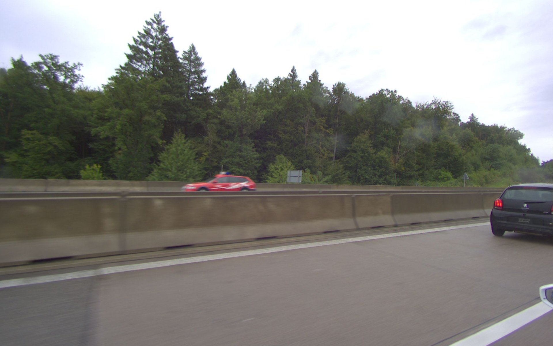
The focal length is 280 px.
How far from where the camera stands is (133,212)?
5.46m

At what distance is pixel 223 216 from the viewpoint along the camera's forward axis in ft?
21.0

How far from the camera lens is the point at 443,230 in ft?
23.4

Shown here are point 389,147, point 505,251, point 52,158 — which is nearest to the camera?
point 505,251

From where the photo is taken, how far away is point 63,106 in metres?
40.7

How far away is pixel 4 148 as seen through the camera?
46.9 metres

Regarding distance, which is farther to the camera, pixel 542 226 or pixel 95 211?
pixel 542 226

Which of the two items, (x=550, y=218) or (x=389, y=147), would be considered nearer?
(x=550, y=218)

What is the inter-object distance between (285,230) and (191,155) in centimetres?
2890

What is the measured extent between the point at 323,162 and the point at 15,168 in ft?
175

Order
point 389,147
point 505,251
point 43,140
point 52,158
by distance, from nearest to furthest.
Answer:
point 505,251 < point 43,140 < point 52,158 < point 389,147

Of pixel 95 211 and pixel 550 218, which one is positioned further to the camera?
pixel 550 218

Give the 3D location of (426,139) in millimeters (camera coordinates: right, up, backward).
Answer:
(41284, 9580, -79010)

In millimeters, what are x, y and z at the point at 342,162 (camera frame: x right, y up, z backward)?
(16288, 3145, -72026)

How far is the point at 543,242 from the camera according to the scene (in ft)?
18.7

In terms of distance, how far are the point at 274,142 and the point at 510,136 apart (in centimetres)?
5655

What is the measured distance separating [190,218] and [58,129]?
50.3 meters

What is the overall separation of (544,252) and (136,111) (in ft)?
147

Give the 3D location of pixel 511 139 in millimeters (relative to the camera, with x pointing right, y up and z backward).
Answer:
(4924, 722, -6005)

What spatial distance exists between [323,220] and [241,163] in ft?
138

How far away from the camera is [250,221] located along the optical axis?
667 cm

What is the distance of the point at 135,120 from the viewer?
41.8 meters

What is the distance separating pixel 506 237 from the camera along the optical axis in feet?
19.6
